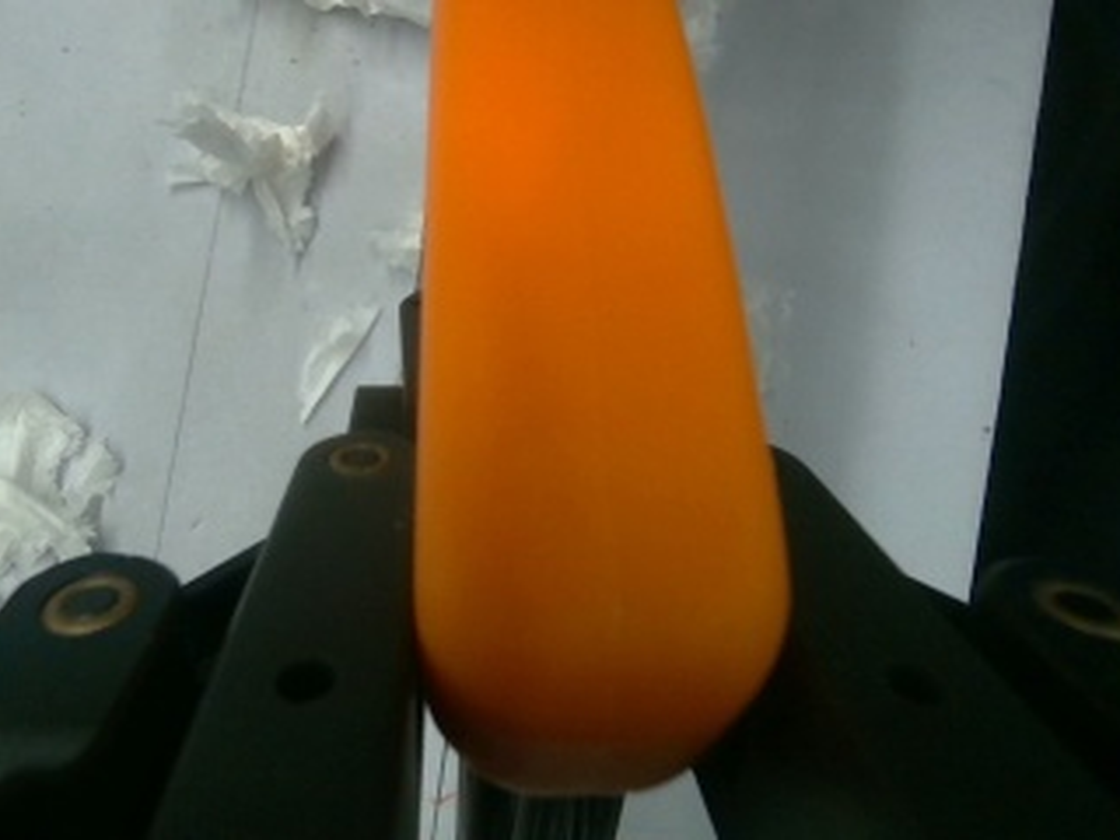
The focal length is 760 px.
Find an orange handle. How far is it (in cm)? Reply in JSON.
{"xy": [603, 568], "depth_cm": 6.2}
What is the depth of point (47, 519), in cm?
18.3
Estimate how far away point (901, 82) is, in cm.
19.3
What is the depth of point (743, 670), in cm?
6.1
